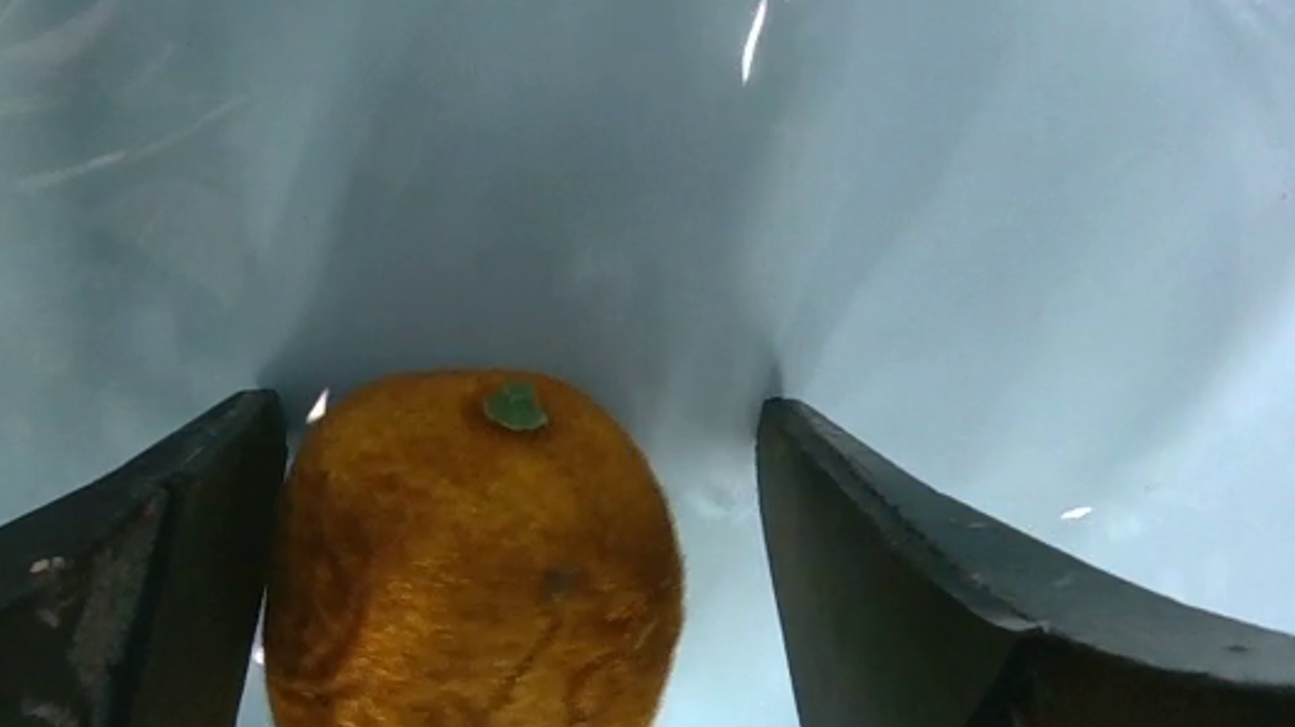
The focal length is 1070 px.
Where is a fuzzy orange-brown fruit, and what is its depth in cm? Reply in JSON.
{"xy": [474, 577], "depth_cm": 11.9}
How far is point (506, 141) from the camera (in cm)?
13.3
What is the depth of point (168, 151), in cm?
13.3
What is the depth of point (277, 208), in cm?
13.7
